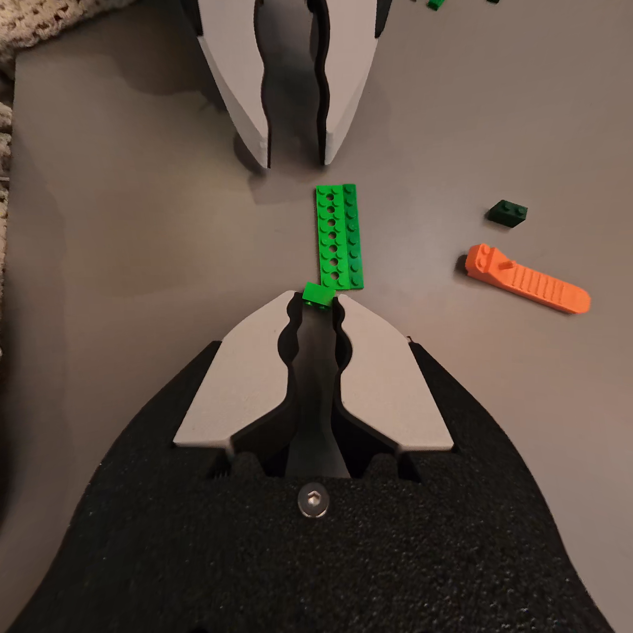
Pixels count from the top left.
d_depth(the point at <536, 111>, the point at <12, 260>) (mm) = 32
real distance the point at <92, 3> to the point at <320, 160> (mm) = 178
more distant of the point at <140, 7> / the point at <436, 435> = point at <140, 7>
